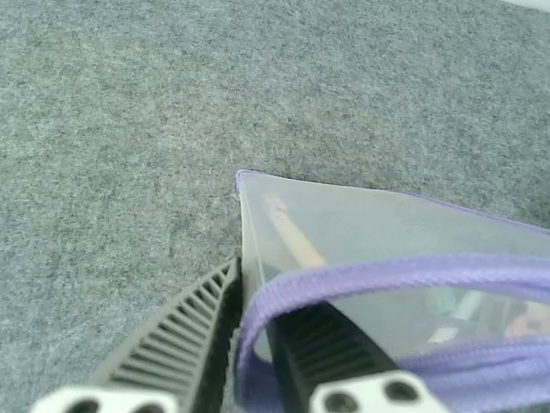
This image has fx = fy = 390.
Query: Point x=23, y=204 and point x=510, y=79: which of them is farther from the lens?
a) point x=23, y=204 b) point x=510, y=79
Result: b
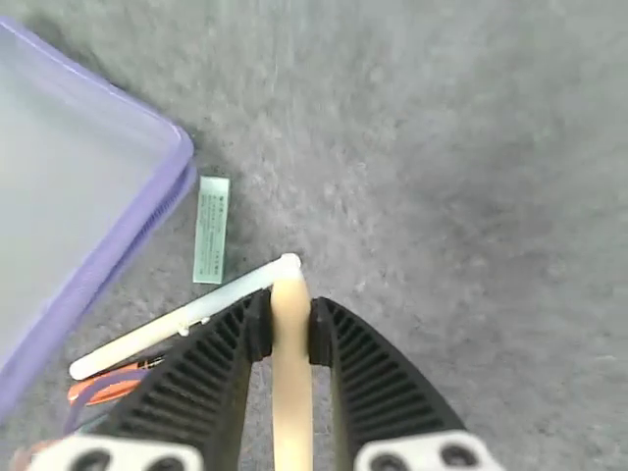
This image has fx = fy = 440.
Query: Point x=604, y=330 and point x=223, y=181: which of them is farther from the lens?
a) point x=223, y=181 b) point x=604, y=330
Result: b
